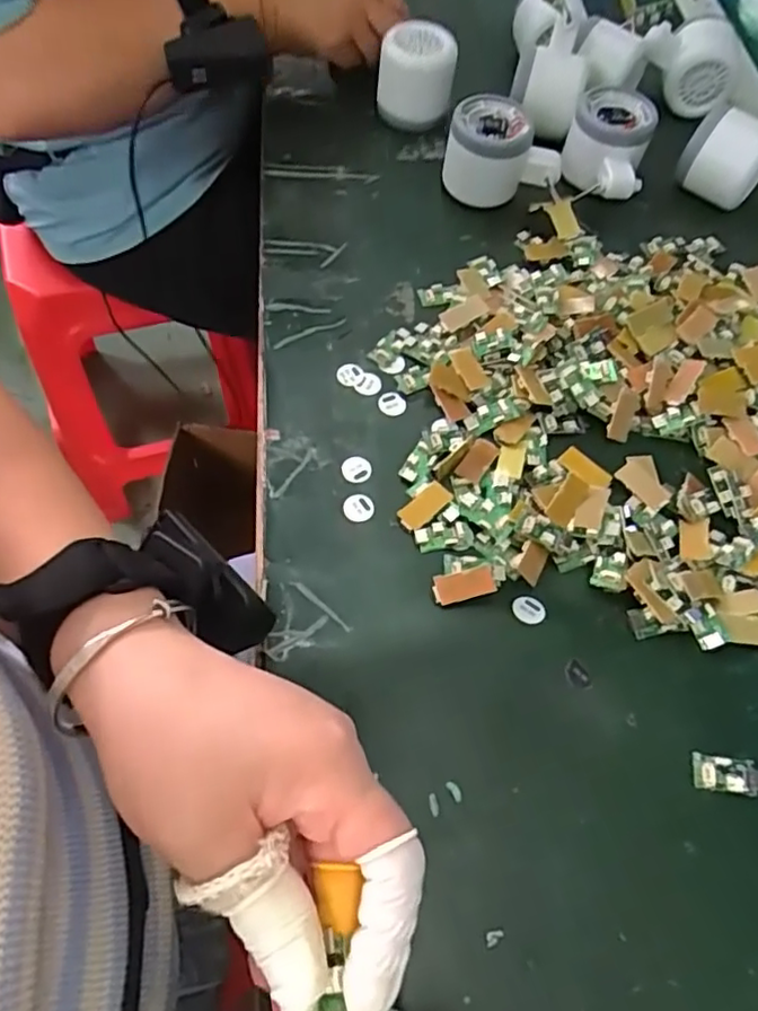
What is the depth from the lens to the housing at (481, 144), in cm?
50.5
